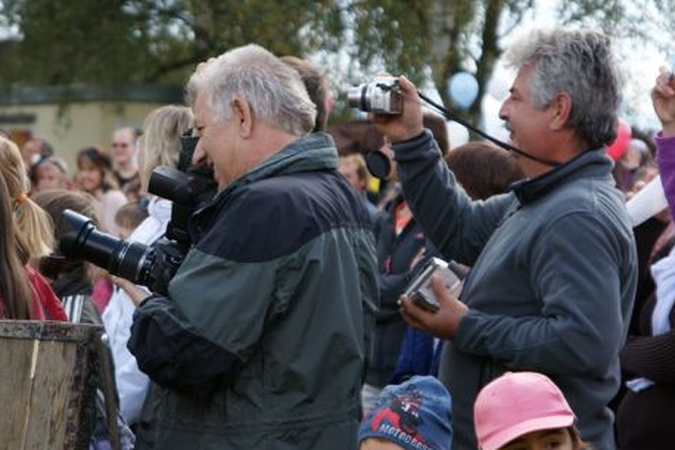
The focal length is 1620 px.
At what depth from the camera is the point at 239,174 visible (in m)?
4.47

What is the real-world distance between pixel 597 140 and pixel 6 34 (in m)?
15.9

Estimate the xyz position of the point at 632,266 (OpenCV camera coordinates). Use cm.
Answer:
(83, 12, 455)

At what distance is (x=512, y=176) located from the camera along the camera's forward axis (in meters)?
6.30

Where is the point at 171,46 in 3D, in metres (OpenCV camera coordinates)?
(-2.03, -2.18, 19.86)

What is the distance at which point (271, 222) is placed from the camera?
163 inches

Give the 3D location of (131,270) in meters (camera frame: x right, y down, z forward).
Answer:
(-0.58, 0.13, 4.59)

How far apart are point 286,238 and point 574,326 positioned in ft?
2.63

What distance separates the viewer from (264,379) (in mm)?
4186

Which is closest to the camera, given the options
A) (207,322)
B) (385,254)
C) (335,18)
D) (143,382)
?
(207,322)

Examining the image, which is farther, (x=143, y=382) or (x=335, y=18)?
(x=335, y=18)

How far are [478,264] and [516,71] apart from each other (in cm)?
57

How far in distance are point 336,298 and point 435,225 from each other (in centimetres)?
92

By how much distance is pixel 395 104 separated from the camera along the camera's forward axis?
4830 mm

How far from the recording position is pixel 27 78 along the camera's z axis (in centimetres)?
2024

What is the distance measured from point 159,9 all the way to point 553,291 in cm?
1514

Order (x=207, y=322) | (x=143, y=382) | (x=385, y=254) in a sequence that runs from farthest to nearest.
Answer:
(x=385, y=254) → (x=143, y=382) → (x=207, y=322)

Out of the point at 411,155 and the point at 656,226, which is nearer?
the point at 411,155

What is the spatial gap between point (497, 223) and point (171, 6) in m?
14.3

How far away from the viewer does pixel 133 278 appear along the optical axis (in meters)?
4.60

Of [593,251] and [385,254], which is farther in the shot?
[385,254]

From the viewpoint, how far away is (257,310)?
4.09 meters

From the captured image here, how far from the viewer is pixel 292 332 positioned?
4.21 meters
